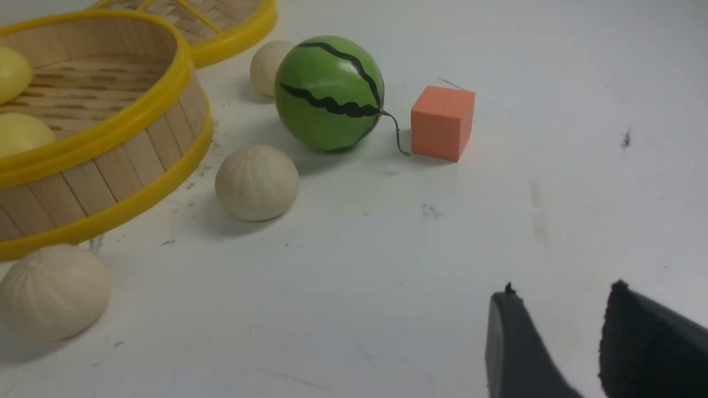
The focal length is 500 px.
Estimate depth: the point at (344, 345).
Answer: roughly 24.3 centimeters
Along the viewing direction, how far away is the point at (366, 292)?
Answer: roughly 26.7 centimeters
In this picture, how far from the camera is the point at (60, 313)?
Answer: roughly 24.4 centimeters
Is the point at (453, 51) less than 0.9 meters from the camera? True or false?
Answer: true
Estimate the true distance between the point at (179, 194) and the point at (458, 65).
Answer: roughly 25.9 centimeters
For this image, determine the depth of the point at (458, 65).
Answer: roughly 44.2 centimeters
